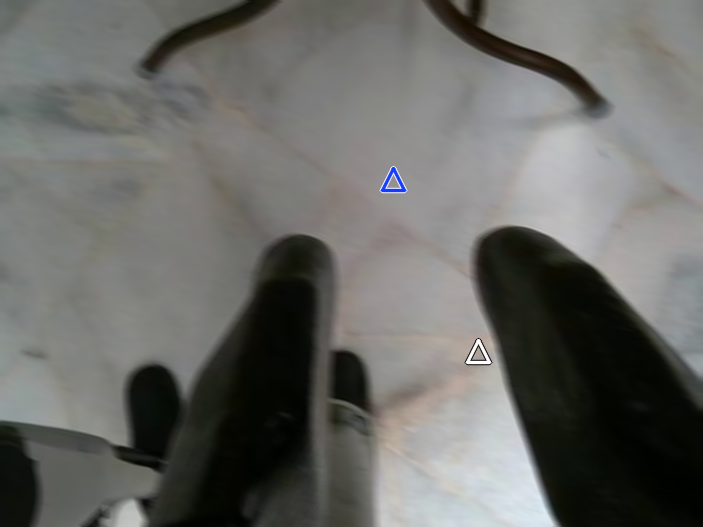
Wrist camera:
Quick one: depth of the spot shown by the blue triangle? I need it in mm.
The camera's distance to the spot shown by the blue triangle comes out to 666 mm.
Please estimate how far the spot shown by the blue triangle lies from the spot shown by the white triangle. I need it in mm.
The spot shown by the white triangle lies at a distance from the spot shown by the blue triangle of about 256 mm.
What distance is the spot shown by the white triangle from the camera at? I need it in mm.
The distance from the camera to the spot shown by the white triangle is 639 mm.
